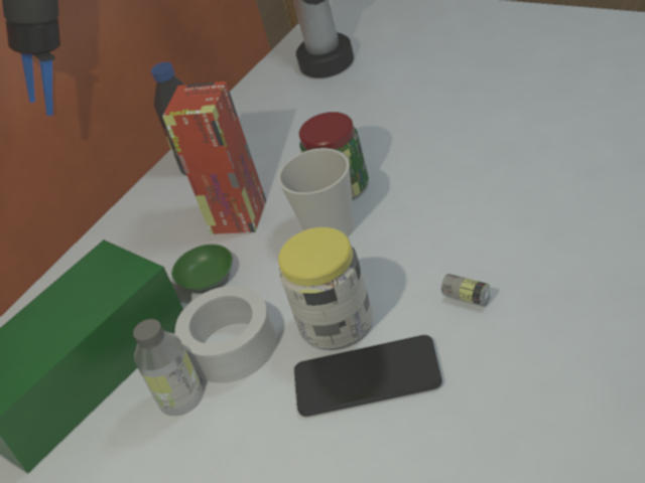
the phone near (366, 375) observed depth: 105.2 centimeters
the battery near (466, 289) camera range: 109.4 centimeters
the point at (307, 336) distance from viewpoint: 109.9 centimeters
